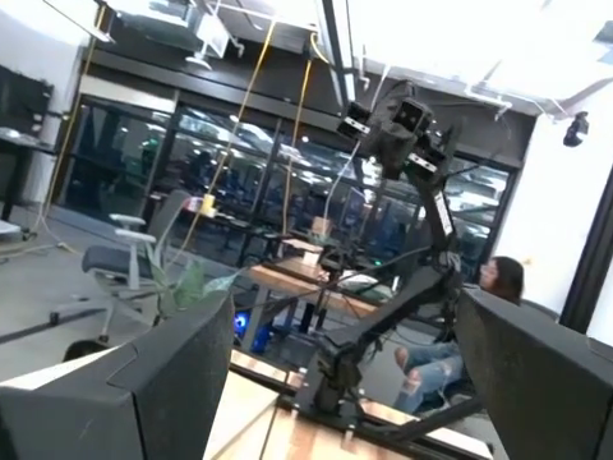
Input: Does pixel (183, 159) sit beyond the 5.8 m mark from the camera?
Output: No.
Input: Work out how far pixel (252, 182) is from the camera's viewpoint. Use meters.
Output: 4.44 m.
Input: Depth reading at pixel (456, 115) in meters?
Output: 4.20 m.
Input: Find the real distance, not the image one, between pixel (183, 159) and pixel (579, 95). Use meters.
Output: 3.86 m.
